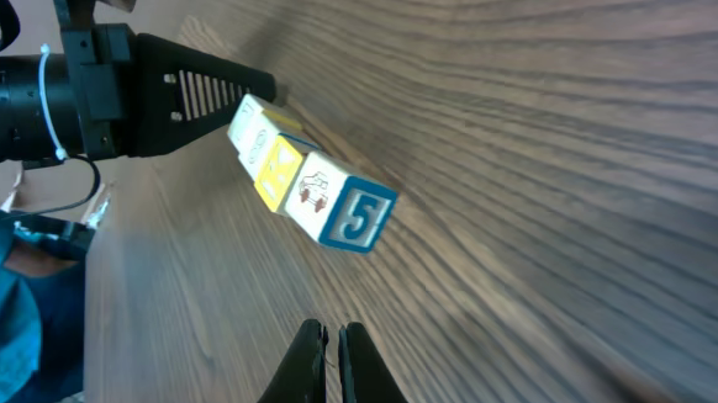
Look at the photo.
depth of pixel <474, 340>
Close to 13.1 cm.
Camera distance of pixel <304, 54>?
Depth: 26.1 cm.
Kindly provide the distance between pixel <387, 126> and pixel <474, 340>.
I'd say 9.9 cm.
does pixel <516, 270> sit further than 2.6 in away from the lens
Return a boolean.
true
